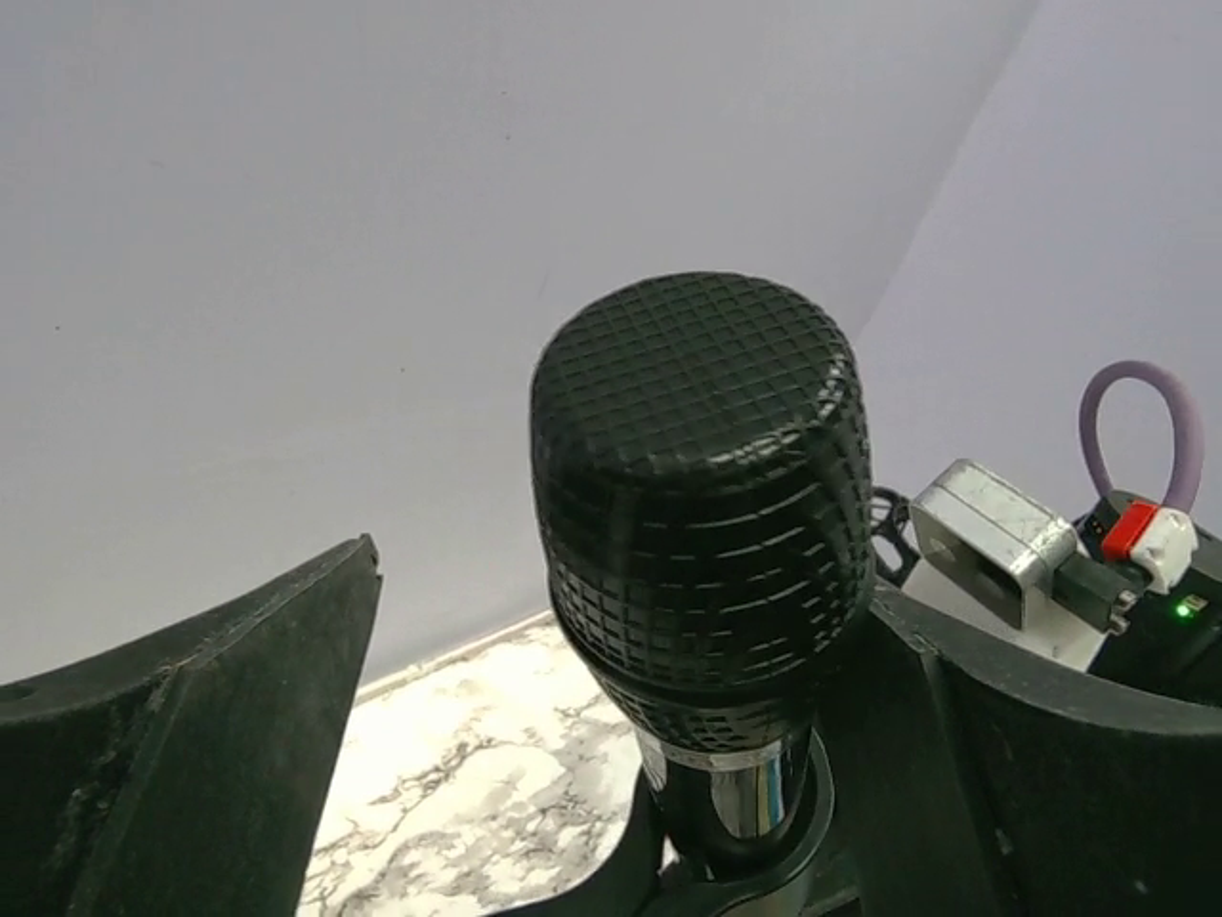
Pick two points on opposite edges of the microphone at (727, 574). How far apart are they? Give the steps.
True size ~ 4.2 cm
Edge pixels: (551, 592), (870, 560)
Apparent size = sqrt((870 - 551)**2 + (592 - 560)**2) = 321 px
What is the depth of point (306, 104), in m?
0.299
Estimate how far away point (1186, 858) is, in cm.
5.2
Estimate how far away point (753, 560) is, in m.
0.083
